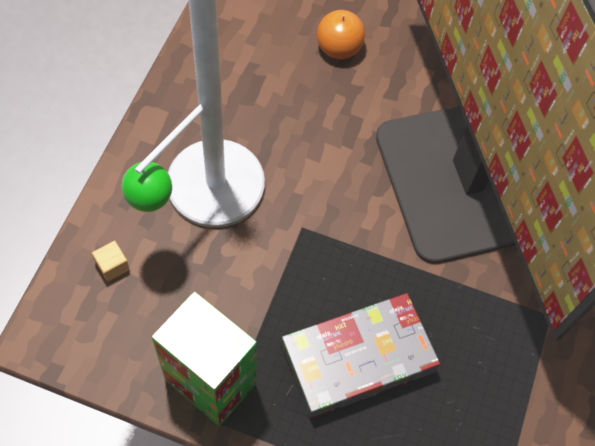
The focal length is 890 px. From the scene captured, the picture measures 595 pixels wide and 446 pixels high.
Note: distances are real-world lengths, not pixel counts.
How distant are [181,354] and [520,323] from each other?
1.490ft

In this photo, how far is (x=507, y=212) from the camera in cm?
103.7

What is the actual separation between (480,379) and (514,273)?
0.153 metres

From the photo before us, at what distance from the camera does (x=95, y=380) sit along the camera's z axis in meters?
1.066

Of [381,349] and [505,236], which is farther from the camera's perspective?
[505,236]

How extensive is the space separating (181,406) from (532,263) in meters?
0.442

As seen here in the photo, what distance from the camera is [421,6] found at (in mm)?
1176

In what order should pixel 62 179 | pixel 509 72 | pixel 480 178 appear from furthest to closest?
pixel 62 179, pixel 480 178, pixel 509 72

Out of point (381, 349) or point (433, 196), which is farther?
point (433, 196)

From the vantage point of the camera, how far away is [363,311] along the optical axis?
3.547ft

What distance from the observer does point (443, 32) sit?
1.115 meters

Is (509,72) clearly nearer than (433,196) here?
Yes

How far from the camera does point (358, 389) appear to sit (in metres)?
1.038

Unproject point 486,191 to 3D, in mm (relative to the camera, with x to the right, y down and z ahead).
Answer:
(255, -43, 1194)

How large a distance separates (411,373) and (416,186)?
27.0 centimetres

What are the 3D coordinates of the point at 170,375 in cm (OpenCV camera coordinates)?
(-14.5, 17.4, 101.5)

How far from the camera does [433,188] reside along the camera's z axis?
1.192 metres

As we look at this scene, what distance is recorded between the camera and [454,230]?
1166mm

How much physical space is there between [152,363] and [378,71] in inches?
20.84

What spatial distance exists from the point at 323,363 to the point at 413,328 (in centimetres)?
12.0

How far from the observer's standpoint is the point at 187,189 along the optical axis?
3.835 feet

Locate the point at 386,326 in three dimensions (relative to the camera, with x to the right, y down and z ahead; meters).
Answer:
(0.108, 0.126, 1.074)

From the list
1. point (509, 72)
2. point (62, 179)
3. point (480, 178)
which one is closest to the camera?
point (509, 72)
